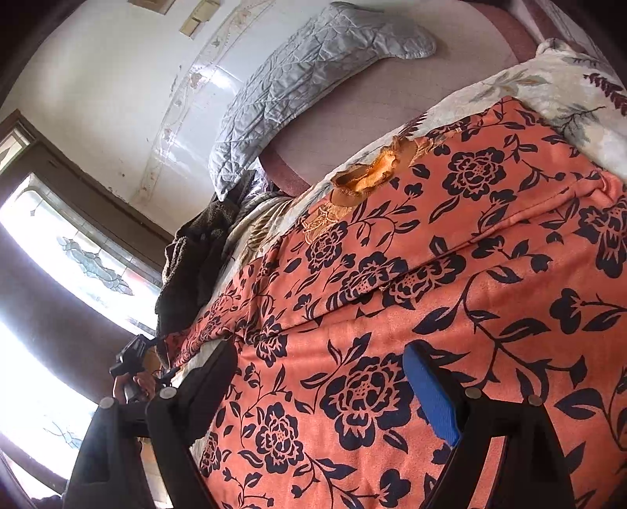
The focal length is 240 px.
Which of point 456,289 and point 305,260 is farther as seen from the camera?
point 305,260

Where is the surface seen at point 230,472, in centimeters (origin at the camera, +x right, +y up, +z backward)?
(-9.9, -22.3, -19.2)

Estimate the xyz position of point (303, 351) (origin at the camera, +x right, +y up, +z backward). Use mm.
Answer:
(-13, -69, -213)

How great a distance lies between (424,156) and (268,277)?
294 millimetres

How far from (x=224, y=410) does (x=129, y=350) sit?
0.970ft

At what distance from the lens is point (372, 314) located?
17.0 centimetres

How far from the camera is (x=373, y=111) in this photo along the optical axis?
1.327 feet

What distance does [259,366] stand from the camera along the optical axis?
27.7 centimetres

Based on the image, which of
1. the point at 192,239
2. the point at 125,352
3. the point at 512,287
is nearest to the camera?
the point at 512,287

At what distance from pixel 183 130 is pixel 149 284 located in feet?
2.546

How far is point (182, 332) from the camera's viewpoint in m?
0.616

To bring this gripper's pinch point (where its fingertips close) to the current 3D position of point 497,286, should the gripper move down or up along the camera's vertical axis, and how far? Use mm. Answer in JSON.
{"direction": "up", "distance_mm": 31}

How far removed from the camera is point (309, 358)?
0.691 ft

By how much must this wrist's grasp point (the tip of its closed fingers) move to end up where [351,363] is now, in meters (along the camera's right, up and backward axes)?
(0.025, -0.031, -0.049)

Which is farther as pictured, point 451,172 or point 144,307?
point 144,307

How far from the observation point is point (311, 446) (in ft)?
0.505

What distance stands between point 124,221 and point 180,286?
2.713ft

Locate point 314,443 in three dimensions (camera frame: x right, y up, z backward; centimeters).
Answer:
(-0.3, -12.9, -15.4)

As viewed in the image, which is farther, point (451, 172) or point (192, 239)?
point (192, 239)

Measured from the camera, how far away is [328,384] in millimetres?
179

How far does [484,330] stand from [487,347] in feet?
0.036

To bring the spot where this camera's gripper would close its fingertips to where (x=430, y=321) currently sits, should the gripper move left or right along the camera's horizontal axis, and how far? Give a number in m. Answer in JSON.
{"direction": "right", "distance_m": 0.069}

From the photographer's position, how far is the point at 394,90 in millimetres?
356

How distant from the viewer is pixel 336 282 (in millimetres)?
247

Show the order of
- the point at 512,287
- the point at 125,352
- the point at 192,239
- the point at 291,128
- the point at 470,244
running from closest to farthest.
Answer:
the point at 512,287, the point at 470,244, the point at 125,352, the point at 291,128, the point at 192,239

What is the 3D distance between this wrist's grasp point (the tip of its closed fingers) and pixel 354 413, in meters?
0.062

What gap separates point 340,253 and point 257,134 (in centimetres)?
37.8
